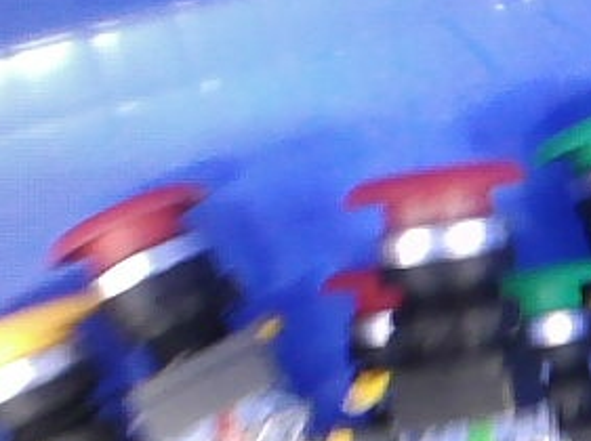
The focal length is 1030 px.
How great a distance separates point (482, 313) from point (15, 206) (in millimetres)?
126

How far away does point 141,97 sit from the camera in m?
0.276

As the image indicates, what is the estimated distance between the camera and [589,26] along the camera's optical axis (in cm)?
27.9

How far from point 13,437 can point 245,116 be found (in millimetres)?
98

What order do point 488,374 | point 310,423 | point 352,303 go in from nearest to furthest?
point 488,374, point 310,423, point 352,303

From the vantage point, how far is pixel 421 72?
27.7cm

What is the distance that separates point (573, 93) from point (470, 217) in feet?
0.275

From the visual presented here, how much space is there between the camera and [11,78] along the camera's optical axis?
0.910ft

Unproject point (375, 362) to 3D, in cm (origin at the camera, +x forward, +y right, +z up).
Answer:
(23.2, 1.8, -3.2)

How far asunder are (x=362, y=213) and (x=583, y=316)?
0.065 metres

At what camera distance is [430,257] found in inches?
8.21

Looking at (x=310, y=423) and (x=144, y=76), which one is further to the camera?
(x=144, y=76)

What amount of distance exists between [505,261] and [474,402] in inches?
1.19

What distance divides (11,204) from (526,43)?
14.0 centimetres

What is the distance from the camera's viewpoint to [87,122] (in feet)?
0.902

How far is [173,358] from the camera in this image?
0.785 ft

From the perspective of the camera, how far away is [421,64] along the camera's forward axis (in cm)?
27.8

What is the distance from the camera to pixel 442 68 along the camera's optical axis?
27.7 cm

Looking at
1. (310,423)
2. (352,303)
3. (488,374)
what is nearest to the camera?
(488,374)

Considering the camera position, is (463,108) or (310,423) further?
(463,108)

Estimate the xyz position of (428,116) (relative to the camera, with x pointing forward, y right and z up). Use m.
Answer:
(0.275, 0.035, 0.028)

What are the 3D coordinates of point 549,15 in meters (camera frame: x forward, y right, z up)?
(0.280, 0.069, 0.056)

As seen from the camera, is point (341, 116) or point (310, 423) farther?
point (341, 116)
